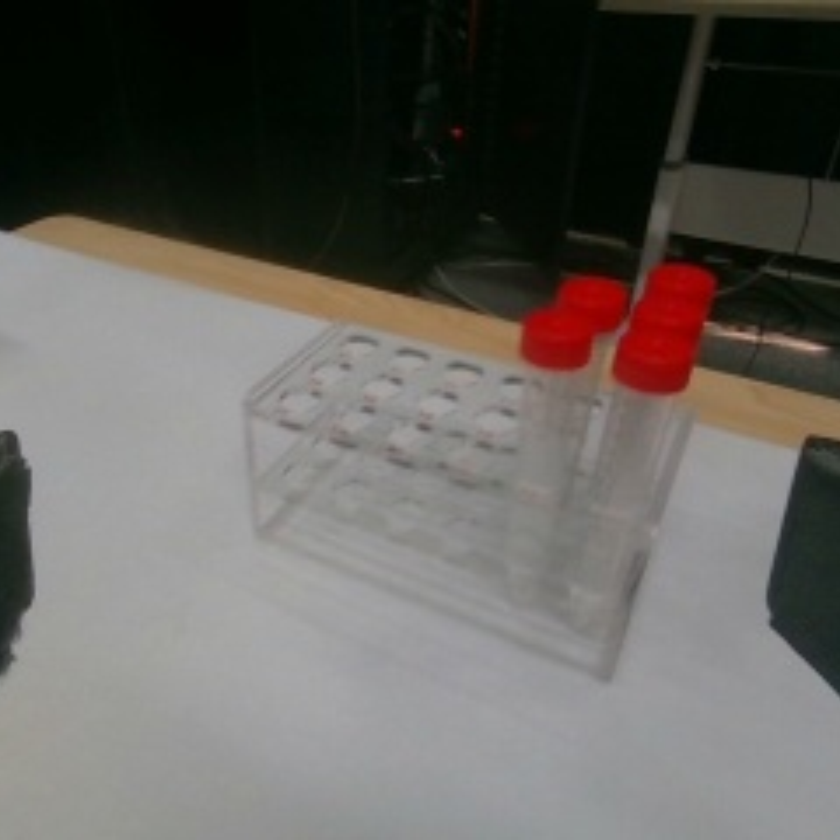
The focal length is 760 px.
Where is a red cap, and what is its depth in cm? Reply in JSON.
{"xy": [554, 341], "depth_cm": 22.0}
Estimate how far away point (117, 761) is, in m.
0.250
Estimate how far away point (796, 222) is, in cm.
148.8
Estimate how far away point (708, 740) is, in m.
0.250
